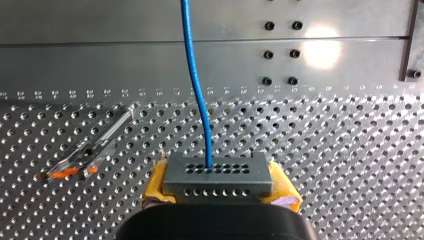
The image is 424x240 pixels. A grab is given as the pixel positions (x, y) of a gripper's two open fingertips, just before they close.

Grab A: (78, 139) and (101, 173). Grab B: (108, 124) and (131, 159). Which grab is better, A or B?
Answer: A

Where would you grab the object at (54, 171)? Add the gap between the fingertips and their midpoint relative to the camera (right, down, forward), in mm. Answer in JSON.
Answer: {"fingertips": [[43, 156], [125, 158]], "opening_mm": 62, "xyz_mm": [-99, 23, 234]}

